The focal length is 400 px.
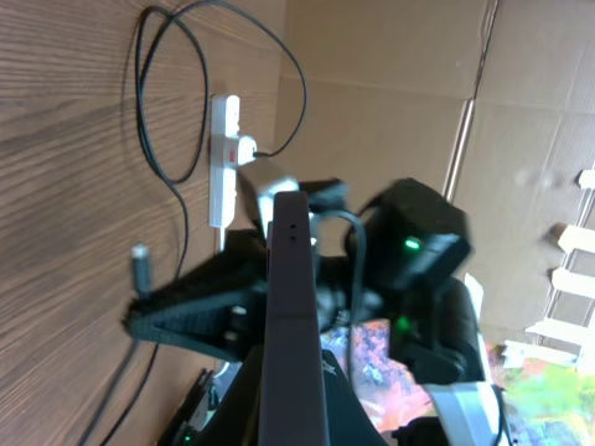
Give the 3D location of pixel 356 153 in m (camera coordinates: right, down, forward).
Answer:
(0.143, -0.170, 0.977)

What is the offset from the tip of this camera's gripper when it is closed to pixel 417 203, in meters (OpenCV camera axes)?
(0.082, -0.047, 0.179)

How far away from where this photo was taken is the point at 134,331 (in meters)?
0.24

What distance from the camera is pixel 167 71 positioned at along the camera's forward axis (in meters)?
0.45

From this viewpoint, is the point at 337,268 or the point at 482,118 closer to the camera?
the point at 337,268

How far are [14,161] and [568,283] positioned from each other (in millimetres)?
1125

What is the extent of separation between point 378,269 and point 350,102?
73.4cm

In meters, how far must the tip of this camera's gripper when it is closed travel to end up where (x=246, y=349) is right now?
0.17

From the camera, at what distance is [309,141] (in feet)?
3.25

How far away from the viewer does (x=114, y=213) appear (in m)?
0.40

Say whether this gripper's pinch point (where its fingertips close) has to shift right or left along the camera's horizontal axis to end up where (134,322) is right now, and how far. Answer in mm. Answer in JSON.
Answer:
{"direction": "left", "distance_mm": 94}

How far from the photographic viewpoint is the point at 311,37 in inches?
36.35

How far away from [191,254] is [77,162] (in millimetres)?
286

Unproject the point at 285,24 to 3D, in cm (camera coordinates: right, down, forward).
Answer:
(-2.7, -45.6, 92.1)

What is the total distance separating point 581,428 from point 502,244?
0.59 meters

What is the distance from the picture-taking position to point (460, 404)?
1.103ft

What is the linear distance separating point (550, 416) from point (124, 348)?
3.847 feet

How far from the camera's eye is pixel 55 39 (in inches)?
11.40

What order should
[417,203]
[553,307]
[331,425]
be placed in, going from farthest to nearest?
[553,307] > [417,203] > [331,425]

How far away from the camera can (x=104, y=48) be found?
34.4 centimetres

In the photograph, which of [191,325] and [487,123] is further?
[487,123]

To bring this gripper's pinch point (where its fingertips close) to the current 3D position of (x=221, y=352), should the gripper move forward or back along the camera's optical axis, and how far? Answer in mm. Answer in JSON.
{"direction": "forward", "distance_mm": 163}

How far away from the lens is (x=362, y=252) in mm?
286

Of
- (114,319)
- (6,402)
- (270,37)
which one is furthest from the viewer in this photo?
(270,37)

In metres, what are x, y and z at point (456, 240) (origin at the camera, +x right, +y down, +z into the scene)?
(0.107, 0.012, 0.271)

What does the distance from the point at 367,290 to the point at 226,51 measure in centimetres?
46.2
